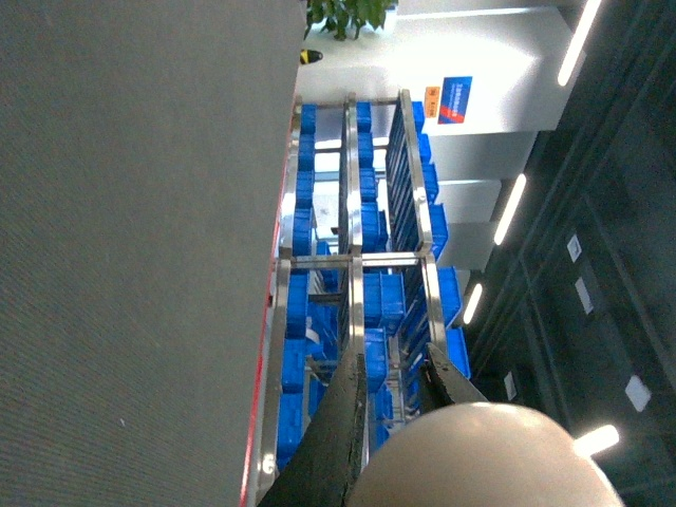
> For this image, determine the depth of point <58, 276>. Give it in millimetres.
225 millimeters
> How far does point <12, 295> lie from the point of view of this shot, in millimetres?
195 millimeters
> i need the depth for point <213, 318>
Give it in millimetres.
461 millimeters
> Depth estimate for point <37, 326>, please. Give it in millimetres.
210 millimeters
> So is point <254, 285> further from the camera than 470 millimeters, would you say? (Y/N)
Y
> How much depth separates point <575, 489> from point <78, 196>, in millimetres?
178 millimeters
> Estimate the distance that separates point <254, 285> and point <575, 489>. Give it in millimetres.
592 millimeters
